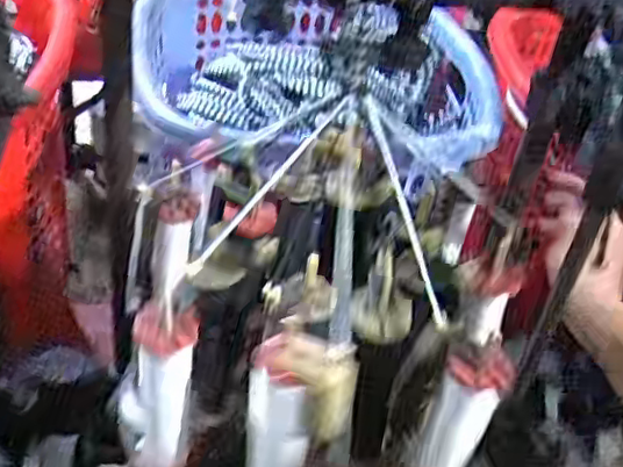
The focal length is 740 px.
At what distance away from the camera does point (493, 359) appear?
0.465 meters

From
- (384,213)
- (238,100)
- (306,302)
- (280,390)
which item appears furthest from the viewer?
(238,100)

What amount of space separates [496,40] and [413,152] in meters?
0.256

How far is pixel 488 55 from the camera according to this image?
0.910 meters

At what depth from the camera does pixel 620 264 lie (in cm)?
51.6

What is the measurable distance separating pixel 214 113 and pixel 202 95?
28mm

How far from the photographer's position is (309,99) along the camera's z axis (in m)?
0.782

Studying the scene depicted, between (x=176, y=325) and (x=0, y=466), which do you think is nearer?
(x=176, y=325)

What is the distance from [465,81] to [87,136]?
47.8 centimetres

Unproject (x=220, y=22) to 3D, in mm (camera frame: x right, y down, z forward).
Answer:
(-114, -263, 931)

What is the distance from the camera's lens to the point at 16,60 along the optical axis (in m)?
0.825

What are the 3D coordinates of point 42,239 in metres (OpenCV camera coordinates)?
(-0.323, 0.008, 0.876)

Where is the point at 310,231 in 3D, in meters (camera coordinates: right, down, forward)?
(-0.001, -0.001, 0.597)

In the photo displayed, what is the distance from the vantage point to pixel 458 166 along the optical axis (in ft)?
2.441

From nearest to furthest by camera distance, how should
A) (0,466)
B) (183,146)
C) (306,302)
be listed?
(306,302)
(0,466)
(183,146)

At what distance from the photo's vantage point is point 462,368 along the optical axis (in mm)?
469

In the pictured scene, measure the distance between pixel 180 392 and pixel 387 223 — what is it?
19.4cm

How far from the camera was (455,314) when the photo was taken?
0.517 m

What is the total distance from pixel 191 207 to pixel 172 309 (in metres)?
0.125

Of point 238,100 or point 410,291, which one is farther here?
point 238,100

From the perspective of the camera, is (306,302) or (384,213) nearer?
(306,302)

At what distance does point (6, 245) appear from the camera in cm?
81.5

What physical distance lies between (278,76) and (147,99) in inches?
6.22
